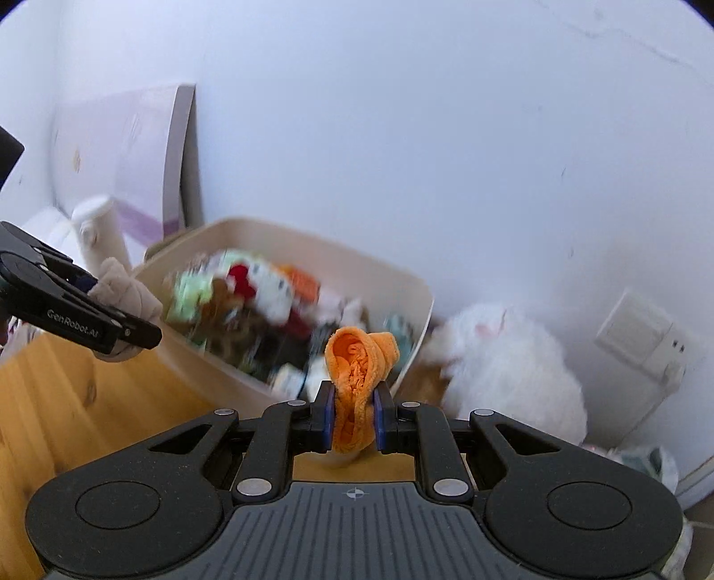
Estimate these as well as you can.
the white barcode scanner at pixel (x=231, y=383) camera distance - not in this picture
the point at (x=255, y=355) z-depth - 29.4 cm
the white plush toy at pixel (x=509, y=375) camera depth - 24.5 cm
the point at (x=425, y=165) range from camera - 35.9 cm
